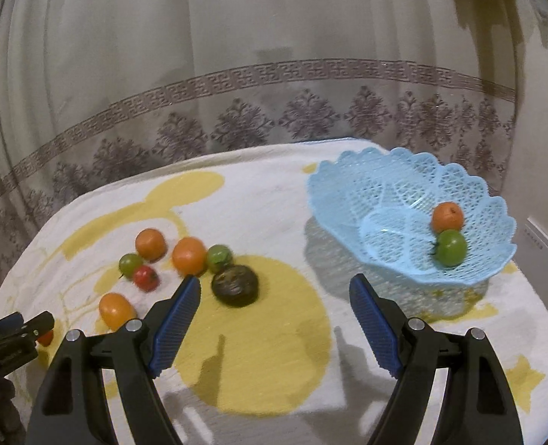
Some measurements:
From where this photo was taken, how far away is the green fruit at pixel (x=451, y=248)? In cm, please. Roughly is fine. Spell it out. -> Sixteen centimetres.
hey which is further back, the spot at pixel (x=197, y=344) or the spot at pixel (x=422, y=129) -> The spot at pixel (x=422, y=129).
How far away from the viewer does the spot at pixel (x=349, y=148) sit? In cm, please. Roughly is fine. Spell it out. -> Forty centimetres.
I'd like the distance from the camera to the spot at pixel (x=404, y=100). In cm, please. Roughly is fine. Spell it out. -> Thirty-nine centimetres.
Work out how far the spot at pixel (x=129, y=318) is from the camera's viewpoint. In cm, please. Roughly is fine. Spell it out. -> Seventeen centimetres.
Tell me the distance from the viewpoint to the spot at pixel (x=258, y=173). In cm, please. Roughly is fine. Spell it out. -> Thirty-eight centimetres.
